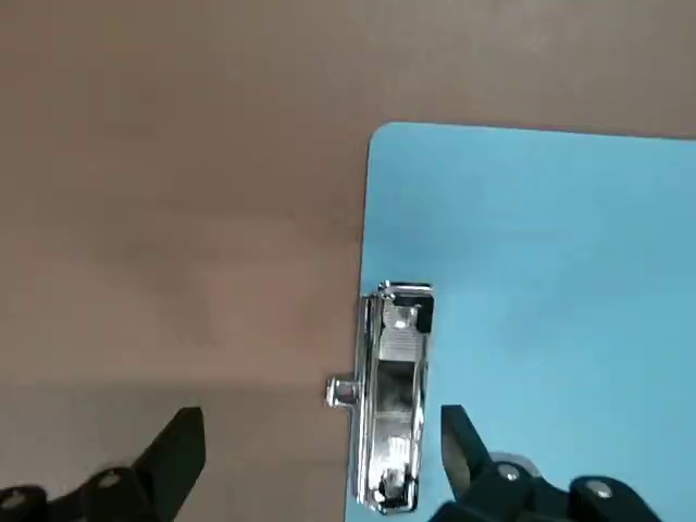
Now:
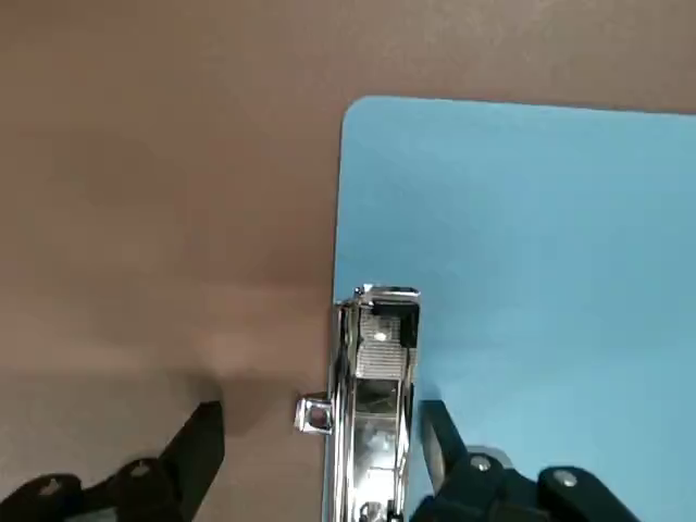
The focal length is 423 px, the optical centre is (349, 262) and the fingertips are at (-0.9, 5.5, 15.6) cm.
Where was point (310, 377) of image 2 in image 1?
[338, 360]
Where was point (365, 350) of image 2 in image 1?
[387, 336]
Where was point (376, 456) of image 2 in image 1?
[395, 428]
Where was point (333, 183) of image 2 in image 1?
[359, 195]
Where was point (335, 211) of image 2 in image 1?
[362, 219]
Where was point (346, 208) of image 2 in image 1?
[372, 217]
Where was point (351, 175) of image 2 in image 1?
[377, 189]
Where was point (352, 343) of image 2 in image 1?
[376, 329]
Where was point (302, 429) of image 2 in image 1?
[331, 404]
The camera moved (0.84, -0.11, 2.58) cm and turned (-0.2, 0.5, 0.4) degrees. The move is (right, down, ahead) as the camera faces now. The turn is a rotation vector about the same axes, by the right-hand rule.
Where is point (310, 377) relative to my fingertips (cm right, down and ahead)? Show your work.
In image 1: (338, 360)
Lens distortion: small
With the camera's turn undone = (338, 360) rotated by (0.2, -0.5, -0.4) degrees = (335, 359)
Disparity in x = 335 − 310 = 25 px
Pixels from centre = 335 − 349 = -14 px
Depth = (focal length × move right − pixels from centre × move ahead) / disparity = (423 × 0.84 − (-14) × 2.58) / 25 = (355.32 − (-36.12)) / 25 = 391.44 / 25 = 15.7 cm
Right of the camera = (x − centre x) × depth / focal length = (310 − 349) × 15.7 / 423 = -1.4 cm
Down from the camera = (y − centre y) × depth / focal length = (377 − 262) × 15.7 / 423 = 4.3 cm
From the fingertips = (right, down, depth) − fingertips = (-1.4, 4.3, 15.7) − (-0.9, 5.5, 15.6) = (-0.5, -1.2, 0.1) cm
Between the fingers? maybe
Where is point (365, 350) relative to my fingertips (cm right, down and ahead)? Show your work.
In image 1: (387, 336)
Lens distortion: small
With the camera's turn undone = (387, 336) rotated by (0.2, -0.5, -0.4) degrees = (384, 334)
Disparity in x = 384 − 365 = 19 px
Pixels from centre = 384 − 349 = 35 px
Depth = (focal length × move right − pixels from centre × move ahead) / disparity = (423 × 0.84 − 35 × 2.58) / 19 = (355.32 − 90.3) / 19 = 265.02 / 19 = 13.9 cm
Right of the camera = (x − centre x) × depth / focal length = (365 − 349) × 13.9 / 423 = 0.5 cm
Down from the camera = (y − centre y) × depth / focal length = (350 − 262) × 13.9 / 423 = 2.9 cm
From the fingertips = (right, down, depth) − fingertips = (0.5, 2.9, 13.9) − (-0.9, 5.5, 15.6) = (1.4, -2.6, -1.7) cm
Between the fingers? no
